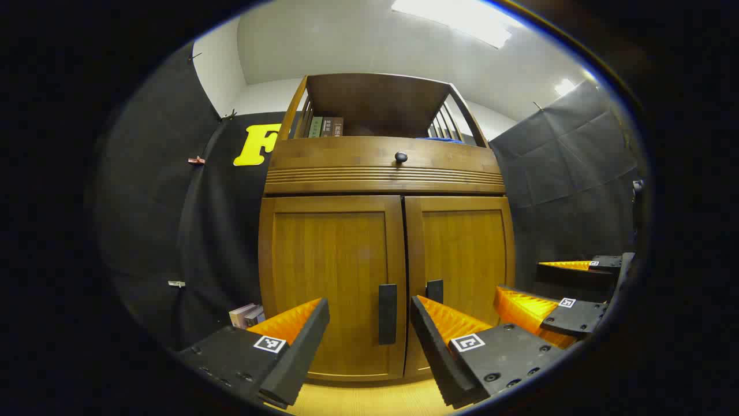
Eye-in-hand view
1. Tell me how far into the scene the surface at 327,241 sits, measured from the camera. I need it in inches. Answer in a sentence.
Looking through the camera, the surface at 327,241 is about 12.8 inches away.
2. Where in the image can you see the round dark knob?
400,156
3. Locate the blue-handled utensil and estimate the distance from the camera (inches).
I'd need a view that shows the blue-handled utensil, and this one doesn't.
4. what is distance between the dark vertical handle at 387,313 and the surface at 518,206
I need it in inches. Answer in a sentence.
The estimated distance from the surface at 518,206 to the dark vertical handle at 387,313 is 43.8 inches.
